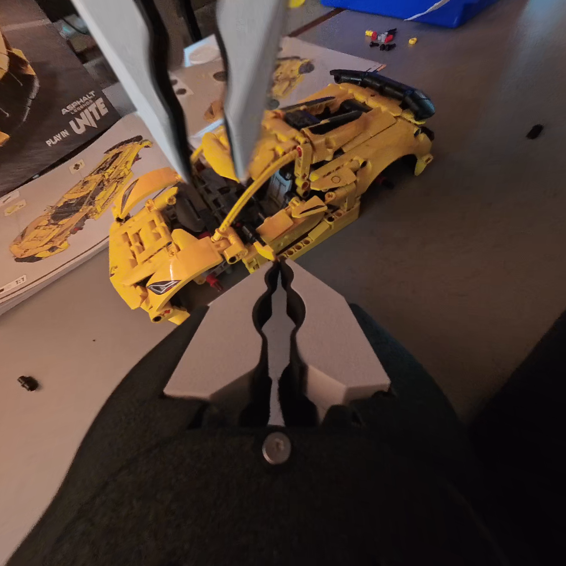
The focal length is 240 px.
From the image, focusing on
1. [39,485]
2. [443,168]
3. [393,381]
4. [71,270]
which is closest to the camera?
[393,381]

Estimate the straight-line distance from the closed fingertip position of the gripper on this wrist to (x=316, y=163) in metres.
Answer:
0.078

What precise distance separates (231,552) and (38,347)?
0.252m

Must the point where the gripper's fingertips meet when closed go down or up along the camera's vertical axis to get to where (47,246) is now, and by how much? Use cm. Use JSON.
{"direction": "up", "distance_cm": 2.3}

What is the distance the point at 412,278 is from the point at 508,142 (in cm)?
16.8

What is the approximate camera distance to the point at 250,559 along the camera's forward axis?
0.037 meters

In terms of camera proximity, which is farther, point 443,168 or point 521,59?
point 521,59

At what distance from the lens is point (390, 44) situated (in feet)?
1.063

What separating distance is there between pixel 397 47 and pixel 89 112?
425mm

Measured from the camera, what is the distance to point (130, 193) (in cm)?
19.3

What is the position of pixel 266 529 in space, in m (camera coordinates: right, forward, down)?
(-0.003, 0.040, 0.041)

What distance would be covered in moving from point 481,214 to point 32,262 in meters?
0.409

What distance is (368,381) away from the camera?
2.65 inches

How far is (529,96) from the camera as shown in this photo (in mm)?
232

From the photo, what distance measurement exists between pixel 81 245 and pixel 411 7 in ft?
1.729

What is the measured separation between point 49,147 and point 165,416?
435 millimetres

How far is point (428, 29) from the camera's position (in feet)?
1.064

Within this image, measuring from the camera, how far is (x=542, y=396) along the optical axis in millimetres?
117

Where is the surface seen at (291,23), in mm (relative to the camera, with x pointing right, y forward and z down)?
(15, 415, -453)

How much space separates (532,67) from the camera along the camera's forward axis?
0.823 ft

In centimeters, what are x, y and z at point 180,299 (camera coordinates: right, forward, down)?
(-8.4, 19.4, 1.4)

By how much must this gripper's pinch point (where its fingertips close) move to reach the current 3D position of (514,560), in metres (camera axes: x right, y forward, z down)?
(0.038, -0.114, 0.059)

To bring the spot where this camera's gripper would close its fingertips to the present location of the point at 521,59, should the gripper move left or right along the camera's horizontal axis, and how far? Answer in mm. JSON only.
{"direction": "right", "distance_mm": 261}

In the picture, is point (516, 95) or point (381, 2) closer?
point (516, 95)

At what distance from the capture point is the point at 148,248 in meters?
0.170

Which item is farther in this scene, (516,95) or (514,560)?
(516,95)

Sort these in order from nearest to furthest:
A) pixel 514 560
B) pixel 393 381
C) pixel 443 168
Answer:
1. pixel 514 560
2. pixel 393 381
3. pixel 443 168
